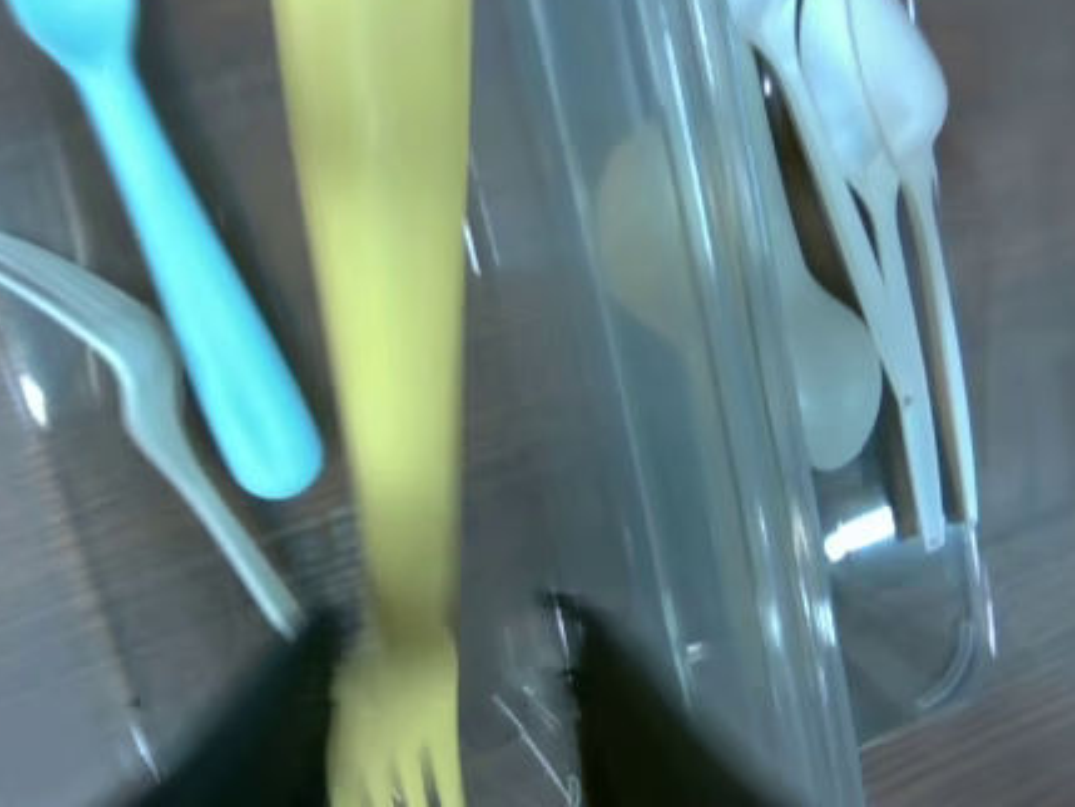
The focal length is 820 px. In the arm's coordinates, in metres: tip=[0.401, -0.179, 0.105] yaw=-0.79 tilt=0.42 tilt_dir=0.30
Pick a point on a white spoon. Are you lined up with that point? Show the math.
White spoon: at (770, 33)
Going straight down, the gripper lands at: (367, 452)
Gap right in the image ~ 0.107 m
Gap up in the image ~ 0.111 m
Image right, in the arm's axes = (cos(yaw), sin(yaw)) = (cos(-0.79), sin(-0.79)) = (0.704, -0.710)
Image up, in the arm's axes = (-sin(yaw), cos(yaw)) = (0.710, 0.704)
Move = gap right * image right + gap up * image up = 0.107 * (0.704, -0.710) + 0.111 * (0.710, 0.704) = (0.154, 0.002) m
New position = tip + move = (0.401, -0.179) + (0.154, 0.002) = (0.555, -0.177) m
Length of the move = sqrt(0.154**2 + 0.002**2) = 0.154 m
Lined up (within 0.02 m)? 0.154 >= 0.02, so no
